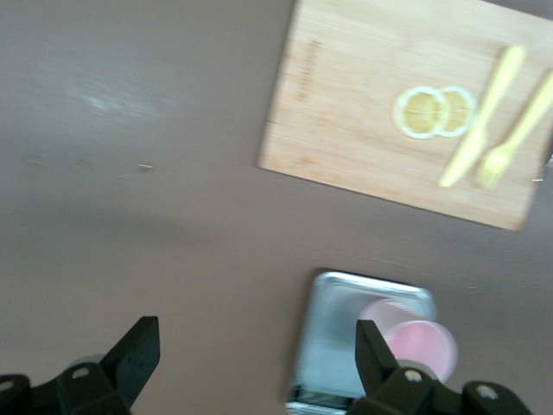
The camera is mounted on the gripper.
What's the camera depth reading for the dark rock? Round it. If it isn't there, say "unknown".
unknown
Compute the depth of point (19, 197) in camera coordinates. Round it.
41 centimetres.
